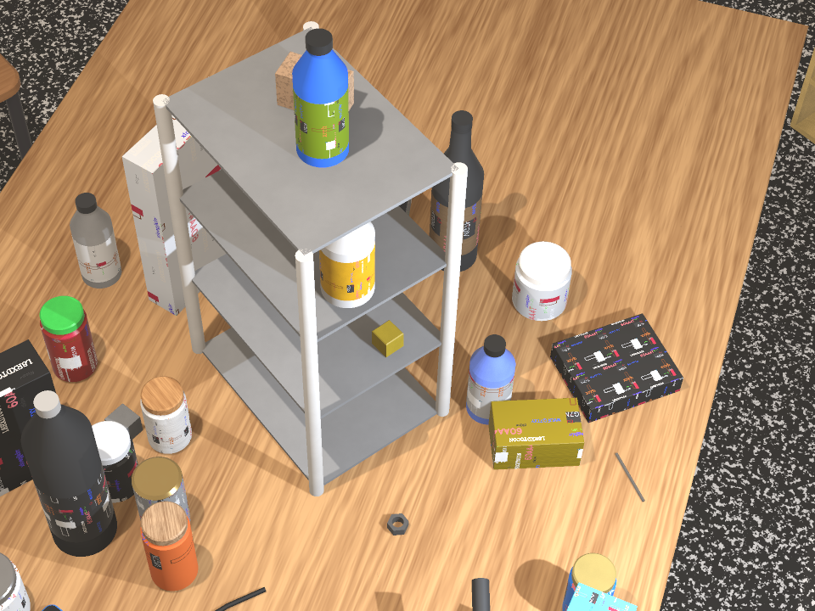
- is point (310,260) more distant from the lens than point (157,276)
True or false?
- False.
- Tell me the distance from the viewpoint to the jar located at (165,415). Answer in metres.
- 2.06 meters.
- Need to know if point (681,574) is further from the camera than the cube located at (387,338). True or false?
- True.
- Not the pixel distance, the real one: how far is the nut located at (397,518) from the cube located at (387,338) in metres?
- 0.26 meters.
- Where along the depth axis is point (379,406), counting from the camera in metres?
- 2.19 meters.
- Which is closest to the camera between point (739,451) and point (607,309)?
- Point (607,309).
